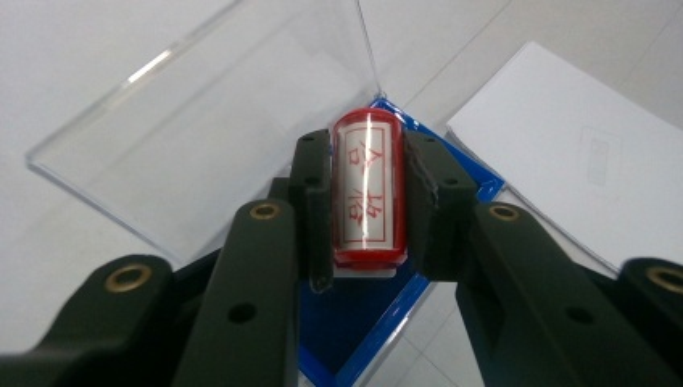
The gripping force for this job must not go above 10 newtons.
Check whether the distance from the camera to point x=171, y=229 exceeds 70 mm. yes
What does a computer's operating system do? It manages the computer's hardware and lets other programs run.
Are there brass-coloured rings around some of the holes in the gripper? Yes, some of the gripper's holes have brass-coloured rings.
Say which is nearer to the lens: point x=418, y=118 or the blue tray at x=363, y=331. the blue tray at x=363, y=331
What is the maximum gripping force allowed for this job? 10 newtons
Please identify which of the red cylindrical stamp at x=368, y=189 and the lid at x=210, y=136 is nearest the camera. the red cylindrical stamp
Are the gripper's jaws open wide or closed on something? The jaws are closed on an object held between them.
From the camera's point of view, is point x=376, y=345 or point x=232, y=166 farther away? point x=232, y=166
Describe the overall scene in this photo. A dark gripper holds a red cylinder with a white label bearing red characters. Below it is a blue tray with a clear plastic cover beside it. A white stack or sheet of paper lies to the right on a pale surface.
